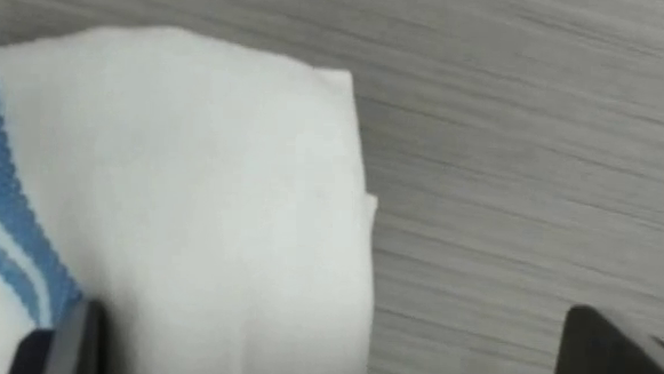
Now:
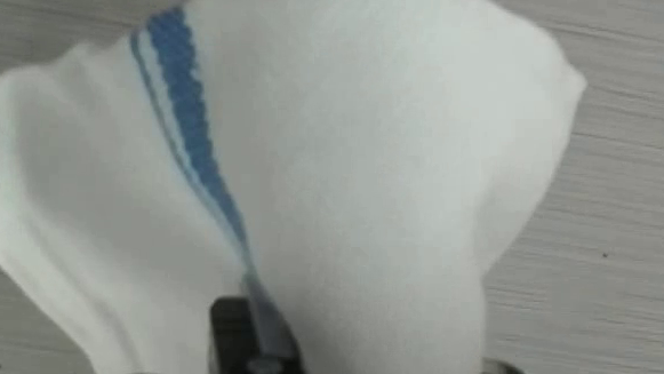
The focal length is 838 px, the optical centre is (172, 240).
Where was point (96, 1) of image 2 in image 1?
out of view
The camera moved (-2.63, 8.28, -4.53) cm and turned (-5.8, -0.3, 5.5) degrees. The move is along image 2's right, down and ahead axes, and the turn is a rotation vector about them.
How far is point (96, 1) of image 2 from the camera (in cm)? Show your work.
Match in image 1: out of view, so can't triangulate
Depth by eye ~ 26.0 cm
